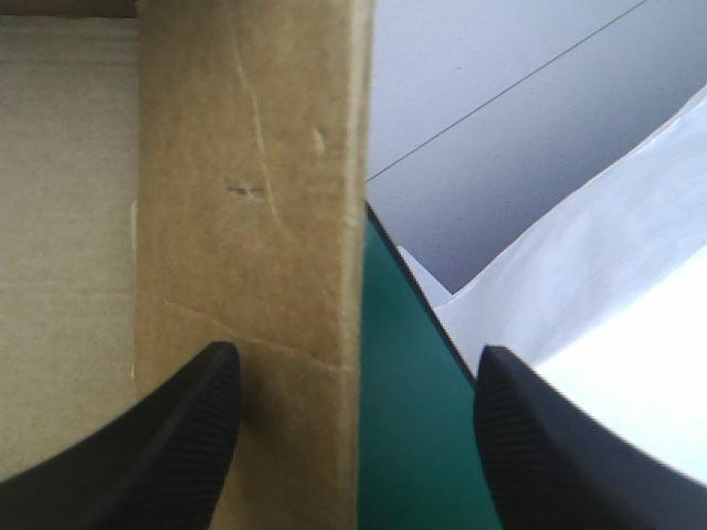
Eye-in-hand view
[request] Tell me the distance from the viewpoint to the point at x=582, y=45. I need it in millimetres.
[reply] 549
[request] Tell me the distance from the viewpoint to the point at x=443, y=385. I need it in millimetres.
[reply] 198
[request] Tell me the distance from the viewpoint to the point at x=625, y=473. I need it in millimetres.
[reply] 73
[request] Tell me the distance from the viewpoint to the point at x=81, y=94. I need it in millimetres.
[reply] 188
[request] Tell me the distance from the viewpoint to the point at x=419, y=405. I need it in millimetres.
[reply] 198
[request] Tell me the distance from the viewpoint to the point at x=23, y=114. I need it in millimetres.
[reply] 187
